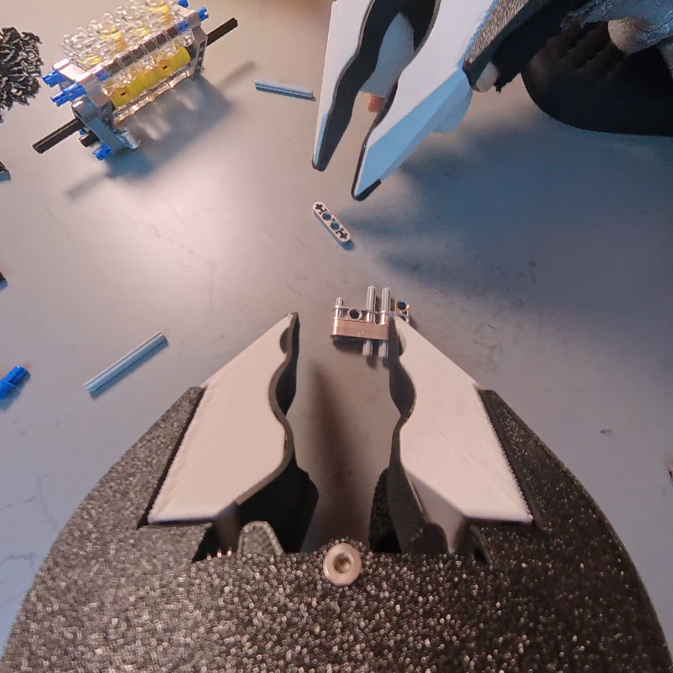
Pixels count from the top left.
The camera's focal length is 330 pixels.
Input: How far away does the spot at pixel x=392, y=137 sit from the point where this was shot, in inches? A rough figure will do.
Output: 6 inches
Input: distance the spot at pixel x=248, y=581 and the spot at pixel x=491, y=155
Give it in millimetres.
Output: 266 millimetres
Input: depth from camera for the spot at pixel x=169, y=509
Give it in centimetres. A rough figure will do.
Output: 6 centimetres
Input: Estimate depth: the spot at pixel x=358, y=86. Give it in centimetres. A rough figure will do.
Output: 17 centimetres
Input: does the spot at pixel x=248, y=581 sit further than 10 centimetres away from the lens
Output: no
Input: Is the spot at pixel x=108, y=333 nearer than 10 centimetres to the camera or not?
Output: no
